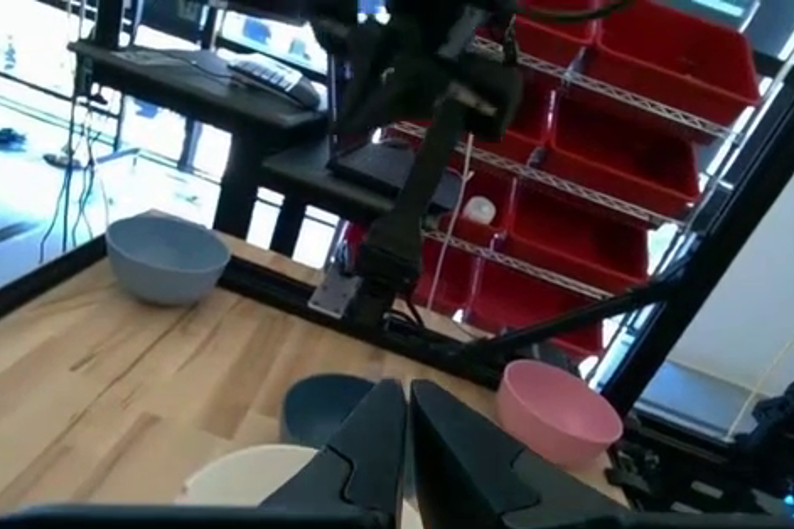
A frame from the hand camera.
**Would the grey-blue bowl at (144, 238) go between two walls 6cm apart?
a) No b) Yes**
a) No

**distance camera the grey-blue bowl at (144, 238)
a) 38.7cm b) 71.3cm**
b) 71.3cm

